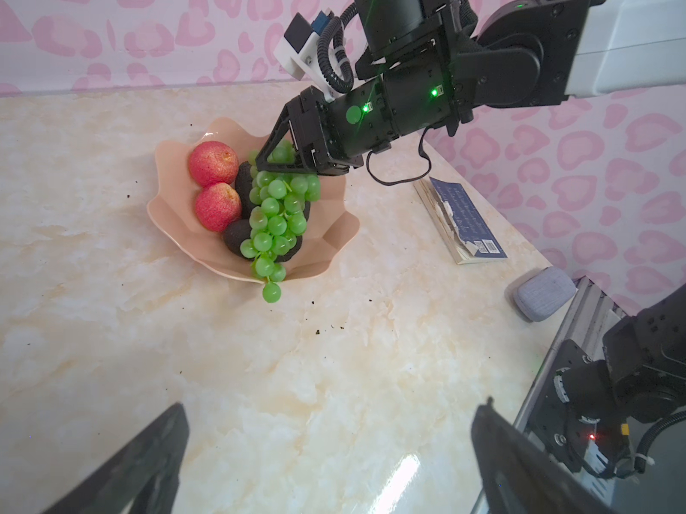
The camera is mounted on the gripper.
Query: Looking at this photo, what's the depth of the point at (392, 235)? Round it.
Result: ~19 inches
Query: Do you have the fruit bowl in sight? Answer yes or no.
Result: yes
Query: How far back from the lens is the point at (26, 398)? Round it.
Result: ~9 inches
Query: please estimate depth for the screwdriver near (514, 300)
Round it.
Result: No screwdriver in view, so I can't say.
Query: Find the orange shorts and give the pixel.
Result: I can't see the orange shorts here.
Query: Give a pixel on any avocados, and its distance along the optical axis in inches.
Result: (234, 236), 13 inches
